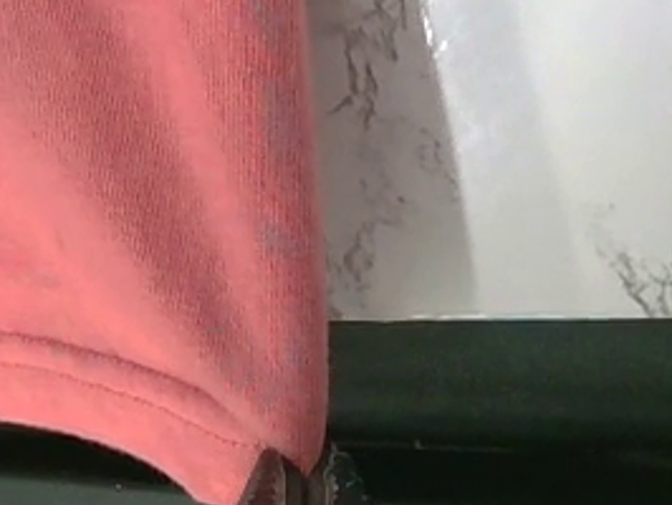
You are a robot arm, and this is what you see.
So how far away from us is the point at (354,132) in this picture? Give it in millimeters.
Roughly 153 millimeters from the viewpoint.
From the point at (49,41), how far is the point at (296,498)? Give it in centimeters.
The distance is about 8.6 centimeters.
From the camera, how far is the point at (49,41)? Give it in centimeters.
16.0 centimeters from the camera.
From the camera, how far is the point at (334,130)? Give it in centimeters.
15.4 centimeters or so.
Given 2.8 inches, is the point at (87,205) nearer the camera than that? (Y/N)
N
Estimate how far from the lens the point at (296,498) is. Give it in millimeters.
120 millimeters.
